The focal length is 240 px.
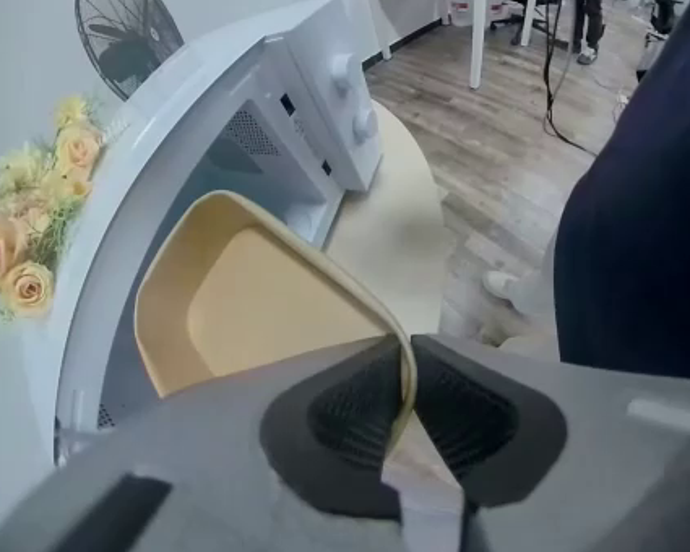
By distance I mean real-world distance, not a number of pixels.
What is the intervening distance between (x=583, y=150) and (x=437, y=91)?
1041mm

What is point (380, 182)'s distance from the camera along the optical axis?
1.224 feet

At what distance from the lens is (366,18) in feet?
4.152

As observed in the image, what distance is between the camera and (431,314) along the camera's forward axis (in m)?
0.297

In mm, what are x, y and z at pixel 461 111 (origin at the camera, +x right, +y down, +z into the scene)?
(695, -1008, 1164)

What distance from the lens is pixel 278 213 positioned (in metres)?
0.361

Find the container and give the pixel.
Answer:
(234,301)

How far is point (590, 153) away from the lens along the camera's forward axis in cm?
82.7

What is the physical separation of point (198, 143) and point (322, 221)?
197 millimetres

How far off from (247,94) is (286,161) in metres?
0.095

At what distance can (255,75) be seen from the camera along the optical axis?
167mm

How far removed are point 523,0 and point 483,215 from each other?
194.8 cm

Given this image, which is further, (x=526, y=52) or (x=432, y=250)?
(x=526, y=52)

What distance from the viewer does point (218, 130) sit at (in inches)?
6.57

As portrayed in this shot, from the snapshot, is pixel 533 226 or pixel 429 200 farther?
pixel 533 226

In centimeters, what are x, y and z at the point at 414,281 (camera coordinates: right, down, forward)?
(9.0, 0.9, 31.4)

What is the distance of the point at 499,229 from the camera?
95.5 cm

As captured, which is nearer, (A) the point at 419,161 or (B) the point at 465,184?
(A) the point at 419,161
